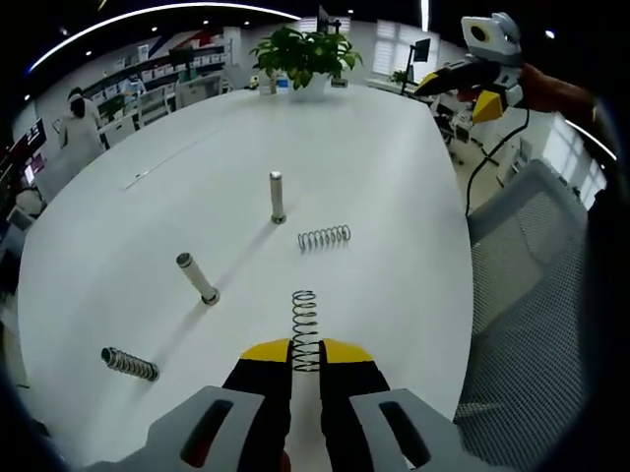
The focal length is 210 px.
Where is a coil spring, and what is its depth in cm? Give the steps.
Location: (333, 235)
Edge pixels: (298, 242), (350, 231)
Size in pixels = sqrt((350 - 298)**2 + (242 - 231)**2) = 53 px
Real size ~ 5.7 cm
Depth = focal length * real size / size in pixels = 210 * 5.7 / 53 = 22.6 cm
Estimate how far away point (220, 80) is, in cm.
121.4
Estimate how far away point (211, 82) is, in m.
1.173
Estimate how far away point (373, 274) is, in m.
0.190
